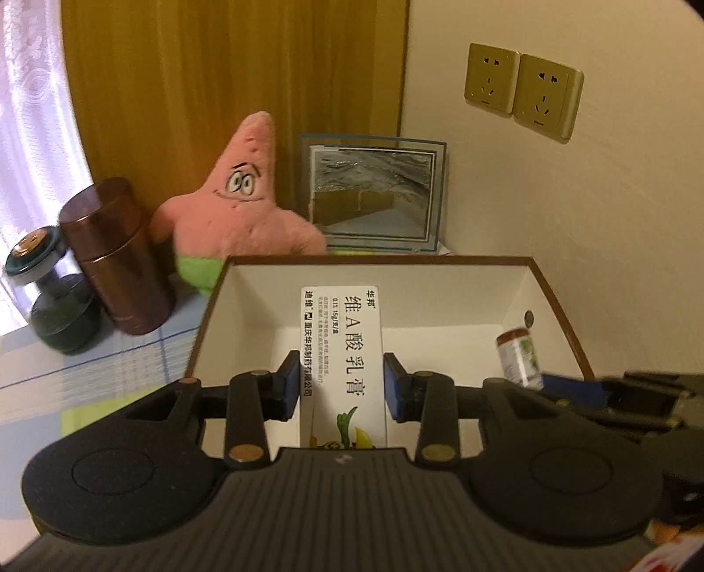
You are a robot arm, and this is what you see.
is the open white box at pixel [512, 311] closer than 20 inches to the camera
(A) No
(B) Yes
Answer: (B)
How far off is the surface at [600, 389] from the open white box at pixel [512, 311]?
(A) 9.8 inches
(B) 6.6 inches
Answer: (A)
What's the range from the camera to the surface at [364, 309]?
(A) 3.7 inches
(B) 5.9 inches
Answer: (B)
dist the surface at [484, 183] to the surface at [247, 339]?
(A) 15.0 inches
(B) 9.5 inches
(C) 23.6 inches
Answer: (A)
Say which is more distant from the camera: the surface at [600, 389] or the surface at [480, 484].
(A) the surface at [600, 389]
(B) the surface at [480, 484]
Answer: (A)
